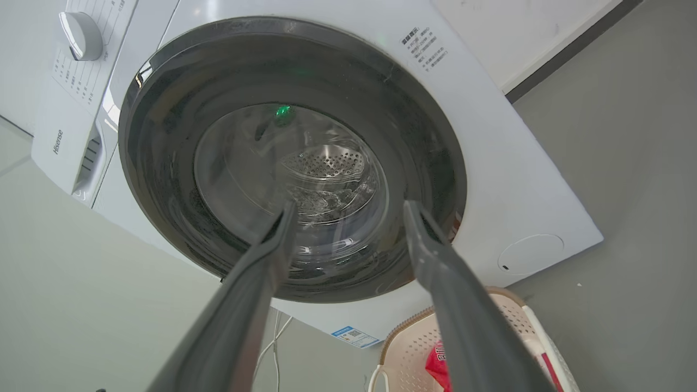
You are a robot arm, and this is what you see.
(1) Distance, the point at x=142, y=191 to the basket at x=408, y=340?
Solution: About 55.8 cm.
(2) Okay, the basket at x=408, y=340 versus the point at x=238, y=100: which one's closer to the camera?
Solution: The point at x=238, y=100.
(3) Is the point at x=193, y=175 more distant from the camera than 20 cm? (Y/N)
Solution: Y.
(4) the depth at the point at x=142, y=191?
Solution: About 41.0 cm.
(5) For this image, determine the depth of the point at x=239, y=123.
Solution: About 37.3 cm.
